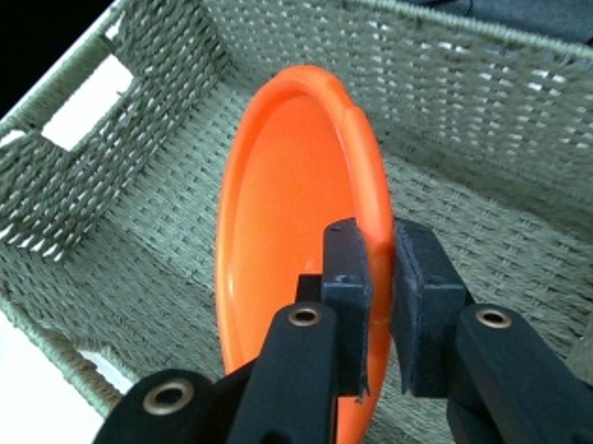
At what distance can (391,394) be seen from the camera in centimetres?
25.4

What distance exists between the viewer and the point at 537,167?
26.6 centimetres

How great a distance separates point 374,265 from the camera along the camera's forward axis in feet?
0.299

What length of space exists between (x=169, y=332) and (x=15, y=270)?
0.109 metres

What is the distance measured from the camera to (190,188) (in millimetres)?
372

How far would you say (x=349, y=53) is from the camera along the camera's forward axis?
28.8cm

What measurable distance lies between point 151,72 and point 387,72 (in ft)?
0.652

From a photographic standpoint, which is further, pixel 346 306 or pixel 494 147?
pixel 494 147

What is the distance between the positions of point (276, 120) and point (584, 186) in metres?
0.207

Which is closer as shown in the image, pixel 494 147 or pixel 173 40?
pixel 494 147

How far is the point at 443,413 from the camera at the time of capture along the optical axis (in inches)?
9.45

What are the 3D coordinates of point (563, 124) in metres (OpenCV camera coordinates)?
(0.154, -0.056, 0.221)

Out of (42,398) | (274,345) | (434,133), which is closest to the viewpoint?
(274,345)

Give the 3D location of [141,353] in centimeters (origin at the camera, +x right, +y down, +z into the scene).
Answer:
(-10.4, 8.9, 28.7)

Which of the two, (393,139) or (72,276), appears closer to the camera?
(393,139)

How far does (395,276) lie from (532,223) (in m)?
0.227

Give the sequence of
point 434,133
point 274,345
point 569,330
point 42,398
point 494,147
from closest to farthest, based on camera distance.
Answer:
point 274,345 → point 569,330 → point 494,147 → point 434,133 → point 42,398

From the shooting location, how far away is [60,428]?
0.325 metres

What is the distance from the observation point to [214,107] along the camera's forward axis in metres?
0.400

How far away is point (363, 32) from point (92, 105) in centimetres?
33.7

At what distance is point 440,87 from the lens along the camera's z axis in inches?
10.21

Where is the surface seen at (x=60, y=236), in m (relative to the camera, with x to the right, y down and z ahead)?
(-0.198, 0.013, 0.362)

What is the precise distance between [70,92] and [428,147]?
27.1cm
